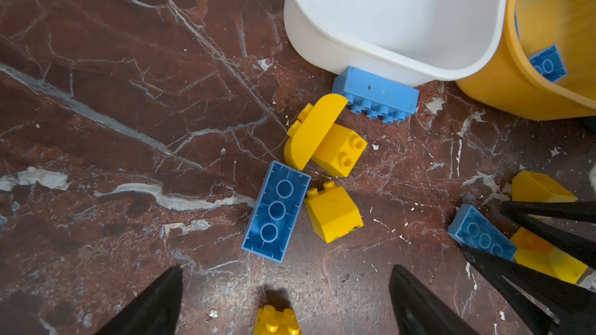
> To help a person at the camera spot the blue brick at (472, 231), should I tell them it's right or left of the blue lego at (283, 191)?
right
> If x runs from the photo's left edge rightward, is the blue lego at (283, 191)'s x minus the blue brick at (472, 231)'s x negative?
yes
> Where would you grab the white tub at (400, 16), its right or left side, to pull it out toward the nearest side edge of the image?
right
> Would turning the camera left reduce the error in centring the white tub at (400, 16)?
no
